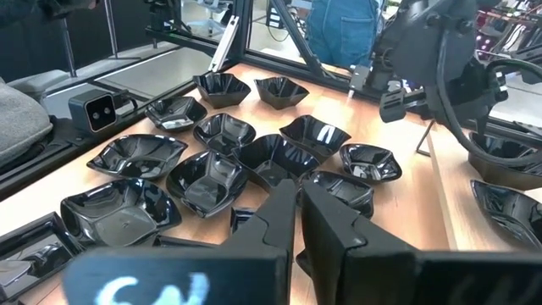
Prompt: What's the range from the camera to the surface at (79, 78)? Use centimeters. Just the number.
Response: 214.1

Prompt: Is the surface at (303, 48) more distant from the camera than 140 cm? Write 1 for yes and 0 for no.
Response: 0

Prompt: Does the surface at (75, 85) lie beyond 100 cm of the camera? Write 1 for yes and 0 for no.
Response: 1

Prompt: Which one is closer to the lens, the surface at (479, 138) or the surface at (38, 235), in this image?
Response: surface at (38, 235)

